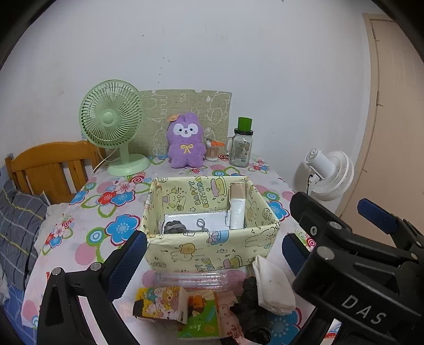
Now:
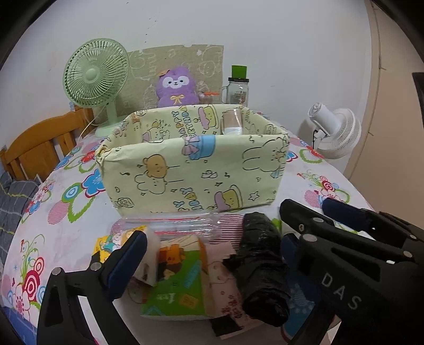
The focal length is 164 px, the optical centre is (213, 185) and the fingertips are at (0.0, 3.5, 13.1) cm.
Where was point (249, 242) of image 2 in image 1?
[247, 298]
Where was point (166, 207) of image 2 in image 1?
[189, 267]
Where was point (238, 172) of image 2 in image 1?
[241, 248]
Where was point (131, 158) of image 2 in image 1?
[171, 244]
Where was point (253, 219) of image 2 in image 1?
[250, 283]
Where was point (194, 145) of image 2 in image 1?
[215, 238]
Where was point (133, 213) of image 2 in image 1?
[164, 270]
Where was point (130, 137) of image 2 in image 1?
[155, 204]
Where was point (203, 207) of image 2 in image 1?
[215, 267]
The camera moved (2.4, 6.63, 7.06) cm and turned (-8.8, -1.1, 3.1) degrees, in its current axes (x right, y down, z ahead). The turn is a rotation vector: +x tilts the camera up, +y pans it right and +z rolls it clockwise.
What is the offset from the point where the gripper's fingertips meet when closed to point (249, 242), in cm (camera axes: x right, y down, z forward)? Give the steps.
Match in image 1: (247, 298)
Lens distortion: too large to triangulate
Depth ~ 12.8 cm
Right of the camera ~ 3.0 cm
Down from the camera ~ 4.7 cm
Offset = (right, down, depth) - fingertips = (3.0, 4.7, 12.8) - (0.0, 3.5, 13.1) = (3.0, 1.2, -0.3) cm
Between the fingers? maybe
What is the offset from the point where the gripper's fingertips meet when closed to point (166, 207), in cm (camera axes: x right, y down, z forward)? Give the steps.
Match in image 1: (189, 267)
Lens distortion: large, but it has little effect on this depth
Corrected for the turn = (189, 267) rotated by (8.8, 1.1, -3.1) degrees = (197, 238)
Disparity in x = 197 - 166 = 31 px
Pixels from centre = 197 - 213 = -16 px
Depth = (focal length * move right - pixels from centre * move ahead) / disparity = (164 * 2.4 - (-16) * 7.06) / 31 = (393.6 - (-112.96)) / 31 = 506.56 / 31 = 16.3 cm
Right of the camera ~ -4.9 cm
Down from the camera ~ 2.2 cm
Offset = (right, down, depth) - fingertips = (-4.9, 2.2, 16.3) - (0.0, 3.5, 13.1) = (-4.9, -1.3, 3.2) cm
Between the fingers? no
